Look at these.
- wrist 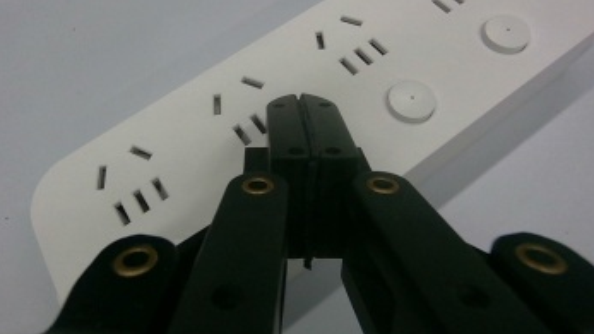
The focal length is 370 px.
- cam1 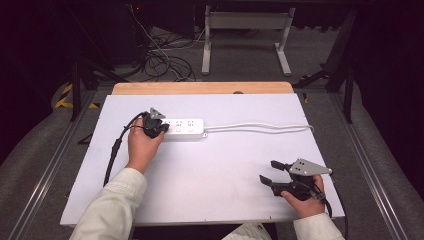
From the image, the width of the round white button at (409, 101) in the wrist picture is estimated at 15 mm.
